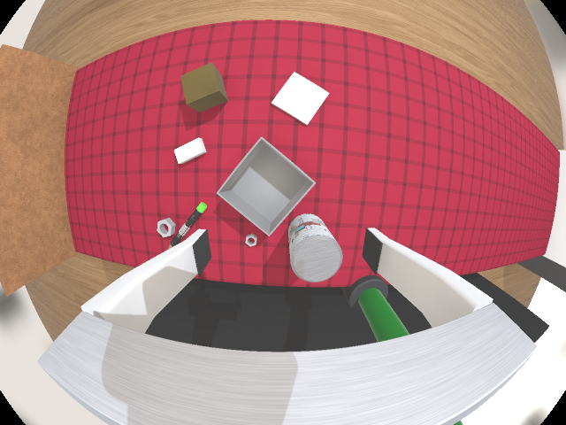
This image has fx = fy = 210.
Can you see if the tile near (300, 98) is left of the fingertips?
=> no
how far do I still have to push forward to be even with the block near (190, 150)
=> 21.1 cm
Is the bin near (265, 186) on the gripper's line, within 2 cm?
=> no
